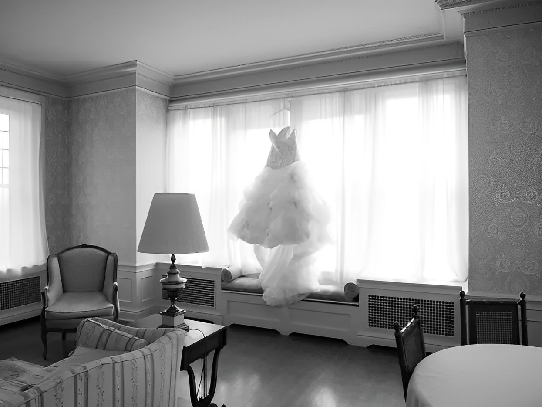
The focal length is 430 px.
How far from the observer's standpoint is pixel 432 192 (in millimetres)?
4018

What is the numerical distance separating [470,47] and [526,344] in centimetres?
208

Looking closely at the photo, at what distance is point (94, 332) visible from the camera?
6.25 ft

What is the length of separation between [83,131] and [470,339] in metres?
4.63

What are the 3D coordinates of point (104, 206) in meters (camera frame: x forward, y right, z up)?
(4.98, -1.95, -0.04)

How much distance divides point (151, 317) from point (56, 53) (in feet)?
9.59

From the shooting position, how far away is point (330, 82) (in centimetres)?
436

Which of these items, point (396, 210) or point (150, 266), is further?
point (150, 266)

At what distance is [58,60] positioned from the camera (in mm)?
4471

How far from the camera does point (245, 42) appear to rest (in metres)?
4.00

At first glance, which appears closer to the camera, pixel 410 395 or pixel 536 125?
pixel 410 395

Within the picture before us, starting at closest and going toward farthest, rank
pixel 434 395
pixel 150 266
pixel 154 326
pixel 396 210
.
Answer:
pixel 434 395 → pixel 154 326 → pixel 396 210 → pixel 150 266

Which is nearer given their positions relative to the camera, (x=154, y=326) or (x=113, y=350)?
(x=113, y=350)

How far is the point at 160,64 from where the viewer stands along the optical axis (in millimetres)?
4633

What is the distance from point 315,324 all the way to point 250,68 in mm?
2745

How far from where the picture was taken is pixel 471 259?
316 centimetres

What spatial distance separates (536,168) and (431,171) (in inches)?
43.9

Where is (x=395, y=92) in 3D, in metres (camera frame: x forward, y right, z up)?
(4.19, 1.20, 1.08)

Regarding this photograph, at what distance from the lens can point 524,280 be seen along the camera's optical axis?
118 inches

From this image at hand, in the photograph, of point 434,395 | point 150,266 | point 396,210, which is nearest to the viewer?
point 434,395

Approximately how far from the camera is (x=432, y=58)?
399cm

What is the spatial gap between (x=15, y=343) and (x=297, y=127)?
3.47 m

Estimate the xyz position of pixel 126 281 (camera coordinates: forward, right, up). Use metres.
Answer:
(4.82, -1.64, -0.88)
